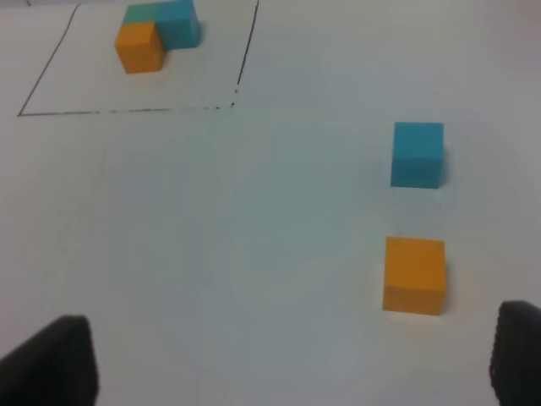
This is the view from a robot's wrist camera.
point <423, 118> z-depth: 49.3 cm
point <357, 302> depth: 38.5 cm
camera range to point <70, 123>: 55.2 cm
